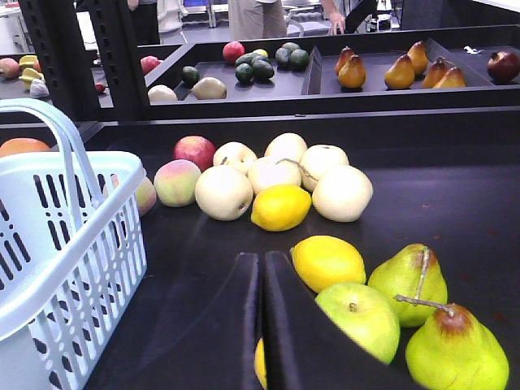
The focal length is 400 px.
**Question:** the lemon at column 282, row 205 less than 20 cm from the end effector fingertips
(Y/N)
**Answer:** N

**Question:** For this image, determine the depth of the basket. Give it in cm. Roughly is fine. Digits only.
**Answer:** 32

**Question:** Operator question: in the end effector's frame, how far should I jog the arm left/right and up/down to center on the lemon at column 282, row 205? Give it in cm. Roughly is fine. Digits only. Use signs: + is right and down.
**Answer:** 4, 16

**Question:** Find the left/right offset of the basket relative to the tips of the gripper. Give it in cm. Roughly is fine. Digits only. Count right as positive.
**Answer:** -14

